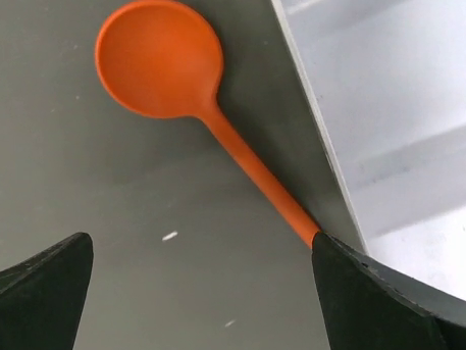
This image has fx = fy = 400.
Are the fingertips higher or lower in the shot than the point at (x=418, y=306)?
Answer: The fingertips are higher in the shot.
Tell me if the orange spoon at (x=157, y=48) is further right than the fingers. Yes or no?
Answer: no
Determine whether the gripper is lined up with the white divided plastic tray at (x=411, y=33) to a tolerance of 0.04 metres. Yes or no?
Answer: no
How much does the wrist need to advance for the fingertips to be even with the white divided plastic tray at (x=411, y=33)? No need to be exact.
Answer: About 5 centimetres, forward only.
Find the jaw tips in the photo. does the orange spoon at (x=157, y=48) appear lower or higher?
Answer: The orange spoon at (x=157, y=48) is higher in the photo.
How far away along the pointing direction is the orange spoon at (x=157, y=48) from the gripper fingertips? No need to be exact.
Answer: Approx. 4 centimetres.
